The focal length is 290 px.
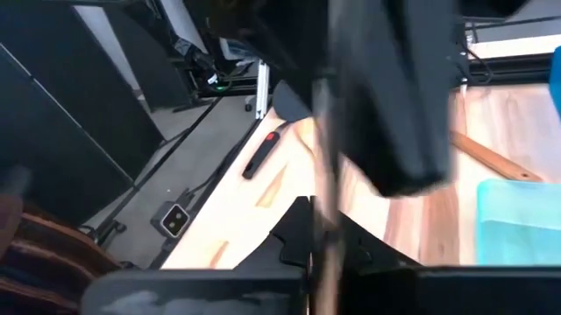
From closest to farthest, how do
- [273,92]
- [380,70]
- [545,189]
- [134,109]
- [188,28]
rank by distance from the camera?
[380,70] < [545,189] < [273,92] < [134,109] < [188,28]

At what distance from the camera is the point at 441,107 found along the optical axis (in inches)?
2.05

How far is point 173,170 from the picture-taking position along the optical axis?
2.081 m

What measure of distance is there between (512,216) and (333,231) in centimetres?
38.5

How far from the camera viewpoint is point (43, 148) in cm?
163.4

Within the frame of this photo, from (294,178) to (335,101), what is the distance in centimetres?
45.2

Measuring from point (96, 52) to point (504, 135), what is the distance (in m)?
2.361

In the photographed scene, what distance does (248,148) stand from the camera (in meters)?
0.613

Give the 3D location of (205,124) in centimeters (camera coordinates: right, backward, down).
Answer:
(-70.0, -246.5, -29.0)

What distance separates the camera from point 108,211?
76.06 inches

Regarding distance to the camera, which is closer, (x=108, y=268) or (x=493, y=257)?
(x=493, y=257)

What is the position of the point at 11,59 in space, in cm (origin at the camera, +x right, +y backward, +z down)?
(-147.3, -150.8, -53.1)

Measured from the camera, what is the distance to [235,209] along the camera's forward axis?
1.611 ft

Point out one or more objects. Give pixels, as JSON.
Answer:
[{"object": "shaft", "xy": [326, 206]}, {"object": "thin silver metal utensil", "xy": [323, 150]}]

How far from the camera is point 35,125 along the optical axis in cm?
159.5

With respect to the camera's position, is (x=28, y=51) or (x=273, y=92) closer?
(x=273, y=92)

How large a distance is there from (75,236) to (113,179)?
109.5 cm

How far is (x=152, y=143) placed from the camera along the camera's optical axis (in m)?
2.359
